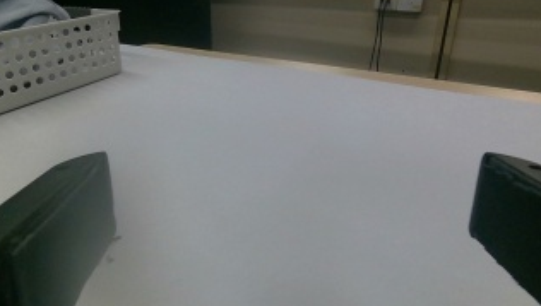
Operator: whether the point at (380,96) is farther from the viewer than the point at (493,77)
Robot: no
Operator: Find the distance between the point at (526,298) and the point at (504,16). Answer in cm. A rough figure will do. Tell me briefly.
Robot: Just about 136 cm.
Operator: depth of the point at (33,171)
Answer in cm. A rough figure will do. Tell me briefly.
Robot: 29 cm.
